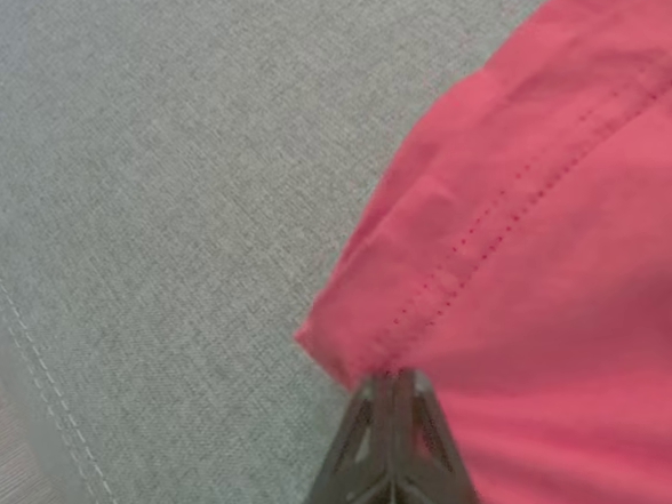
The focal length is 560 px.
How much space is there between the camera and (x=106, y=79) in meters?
0.23

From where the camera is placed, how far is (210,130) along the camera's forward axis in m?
0.20

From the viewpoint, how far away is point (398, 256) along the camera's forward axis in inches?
4.64

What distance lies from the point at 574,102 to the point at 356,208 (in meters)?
0.06

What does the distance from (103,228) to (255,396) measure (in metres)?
0.09

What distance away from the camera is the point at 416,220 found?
11.9cm

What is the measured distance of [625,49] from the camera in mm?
125

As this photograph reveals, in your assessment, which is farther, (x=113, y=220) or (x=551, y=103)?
(x=113, y=220)

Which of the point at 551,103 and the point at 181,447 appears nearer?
the point at 551,103

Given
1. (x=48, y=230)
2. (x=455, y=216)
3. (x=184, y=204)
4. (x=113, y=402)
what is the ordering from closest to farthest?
1. (x=455, y=216)
2. (x=113, y=402)
3. (x=184, y=204)
4. (x=48, y=230)

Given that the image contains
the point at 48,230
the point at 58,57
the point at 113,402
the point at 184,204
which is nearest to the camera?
the point at 113,402

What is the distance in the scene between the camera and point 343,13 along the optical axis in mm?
207

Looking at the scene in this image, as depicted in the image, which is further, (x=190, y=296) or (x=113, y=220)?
(x=113, y=220)

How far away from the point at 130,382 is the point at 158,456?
0.03m

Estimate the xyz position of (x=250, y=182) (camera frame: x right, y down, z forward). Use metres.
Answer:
(-0.025, -0.020, 0.178)

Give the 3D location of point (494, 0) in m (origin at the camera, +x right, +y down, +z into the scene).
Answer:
(0.051, -0.079, 0.189)

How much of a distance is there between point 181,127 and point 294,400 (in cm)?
10.9

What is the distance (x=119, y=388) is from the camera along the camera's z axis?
16.4cm

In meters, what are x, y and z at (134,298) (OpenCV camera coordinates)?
(-0.060, 0.015, 0.175)

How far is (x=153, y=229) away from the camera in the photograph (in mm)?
184

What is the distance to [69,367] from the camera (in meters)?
0.18

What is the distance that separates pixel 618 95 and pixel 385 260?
61 mm
